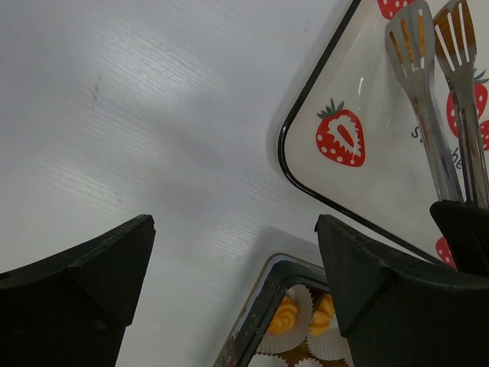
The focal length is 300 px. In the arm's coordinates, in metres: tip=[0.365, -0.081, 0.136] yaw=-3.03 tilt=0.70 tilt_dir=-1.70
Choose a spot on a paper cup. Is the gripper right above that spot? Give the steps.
Paper cup: pixel (272, 344)
Where the gripper would land: (213, 178)
Error right in the picture ≈ 0.053 m
Error up in the picture ≈ -0.166 m
Picture right, in the arm's axes = (cos(yaw), sin(yaw)) = (cos(-3.03), sin(-3.03)) = (-0.994, -0.111)
Picture up, in the arm's axes = (-sin(yaw), cos(yaw)) = (0.111, -0.994)
Move = error right × picture right + error up × picture up = 0.053 × (-0.994, -0.111) + (-0.166) × (0.111, -0.994) = (-0.071, 0.159) m
Target = tip + move = (0.365, -0.081) + (-0.071, 0.159) = (0.294, 0.078) m
Distance to move = √((-0.071)² + 0.159²) = 0.174 m
Lined up (within 0.02 m)? 0.174 ≥ 0.02, so no
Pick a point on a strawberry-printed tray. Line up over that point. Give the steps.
Strawberry-printed tray: pixel (352, 151)
Where the gripper would land: (213, 178)
Error right in the picture ≈ 0.131 m
Error up in the picture ≈ 0.023 m
Picture right, in the arm's axes = (cos(yaw), sin(yaw)) = (cos(-3.03), sin(-3.03)) = (-0.994, -0.111)
Picture up, in the arm's axes = (-sin(yaw), cos(yaw)) = (0.111, -0.994)
Move = error right × picture right + error up × picture up = 0.131 × (-0.994, -0.111) + 0.023 × (0.111, -0.994) = (-0.128, -0.037) m
Target = tip + move = (0.365, -0.081) + (-0.128, -0.037) = (0.237, -0.118) m
Distance to move = √((-0.128)² + (-0.037)²) = 0.133 m
Already lined up (within 0.02 m)? 0.133 ≥ 0.02, so no
